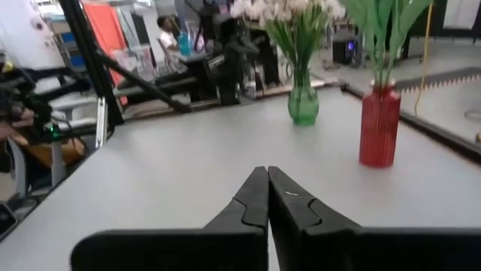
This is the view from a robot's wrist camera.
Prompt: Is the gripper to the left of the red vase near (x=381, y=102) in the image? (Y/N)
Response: Y

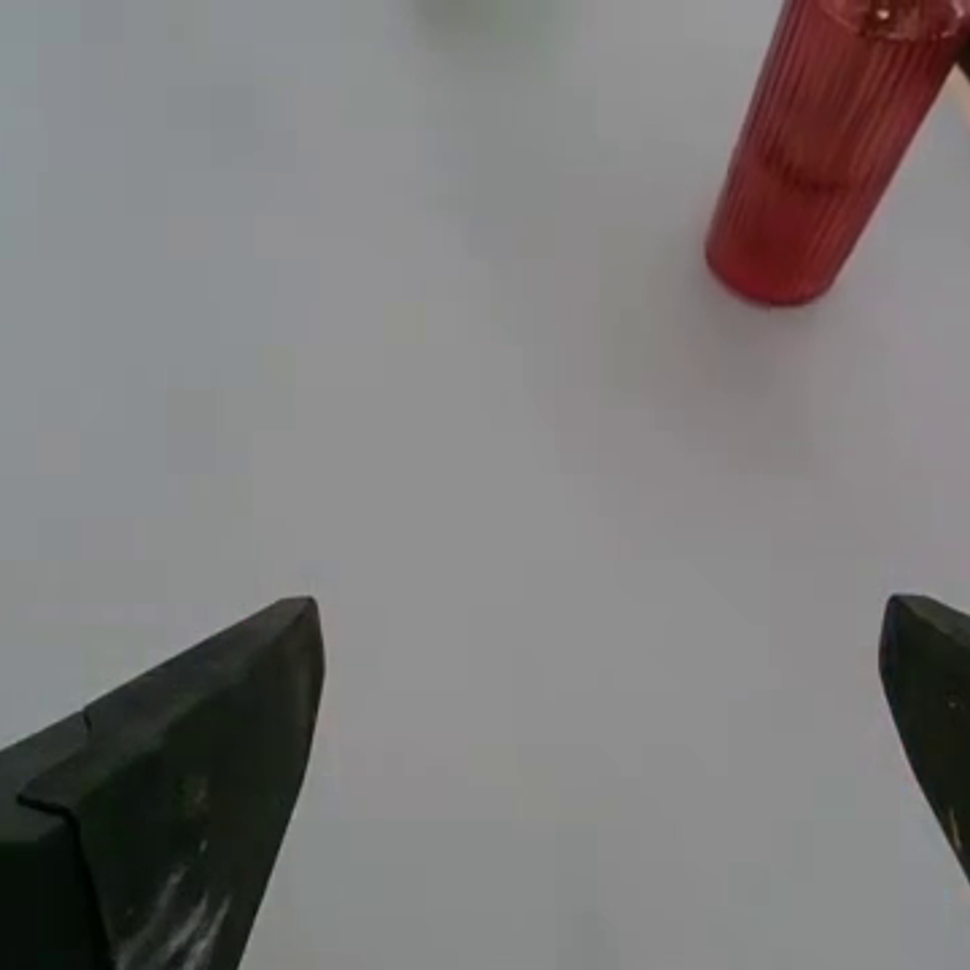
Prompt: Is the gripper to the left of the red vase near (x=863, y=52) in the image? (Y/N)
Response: Y

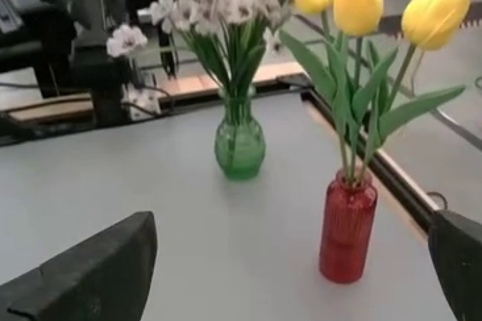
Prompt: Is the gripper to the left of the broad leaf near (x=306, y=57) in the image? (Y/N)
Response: Y

